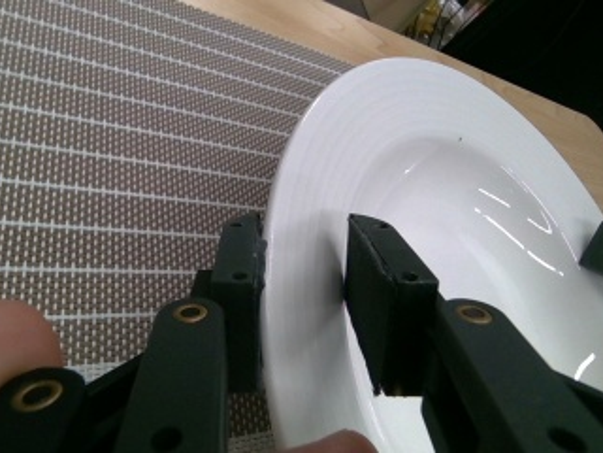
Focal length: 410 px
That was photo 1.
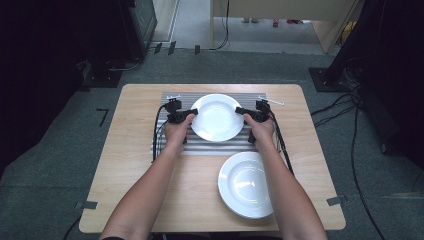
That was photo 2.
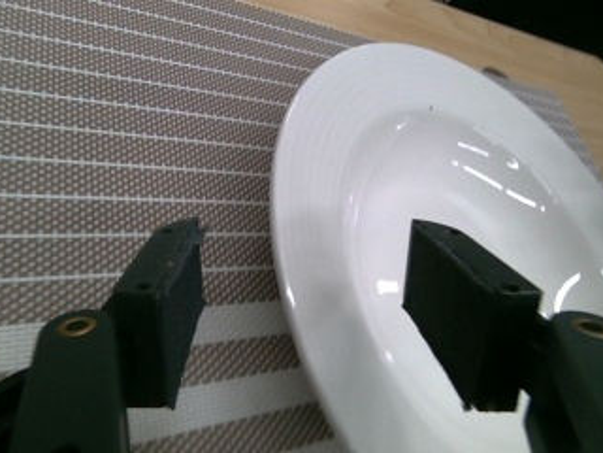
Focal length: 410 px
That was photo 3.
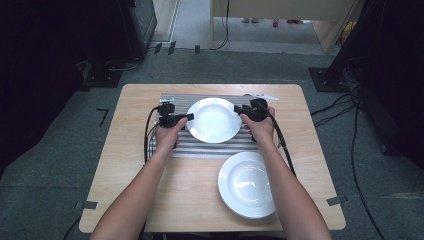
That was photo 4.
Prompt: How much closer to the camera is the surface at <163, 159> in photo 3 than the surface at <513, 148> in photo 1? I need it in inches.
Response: 2.1in

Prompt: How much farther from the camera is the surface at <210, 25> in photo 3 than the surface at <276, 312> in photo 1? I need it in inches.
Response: 3.8in

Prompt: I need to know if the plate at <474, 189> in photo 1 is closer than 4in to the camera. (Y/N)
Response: N

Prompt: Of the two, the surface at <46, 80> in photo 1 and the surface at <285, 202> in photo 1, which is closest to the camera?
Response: the surface at <285, 202> in photo 1

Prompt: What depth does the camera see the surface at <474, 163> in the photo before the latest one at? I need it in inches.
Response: 8.2in

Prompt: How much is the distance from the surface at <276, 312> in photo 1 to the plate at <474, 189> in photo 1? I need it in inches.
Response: 5.3in

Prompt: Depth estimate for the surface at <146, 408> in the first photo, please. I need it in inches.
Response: 1.9in

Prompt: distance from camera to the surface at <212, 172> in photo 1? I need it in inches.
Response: 5.8in

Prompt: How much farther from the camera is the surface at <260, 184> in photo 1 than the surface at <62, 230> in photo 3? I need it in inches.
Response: 1.7in

